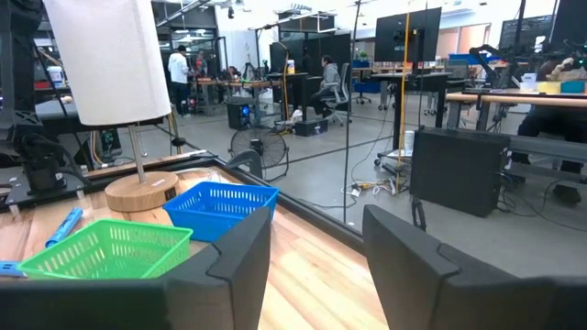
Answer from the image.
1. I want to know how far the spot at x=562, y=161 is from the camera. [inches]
90.2
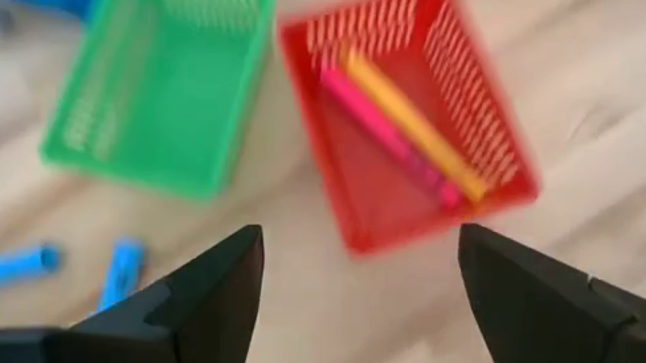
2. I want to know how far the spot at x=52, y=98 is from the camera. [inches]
12.8
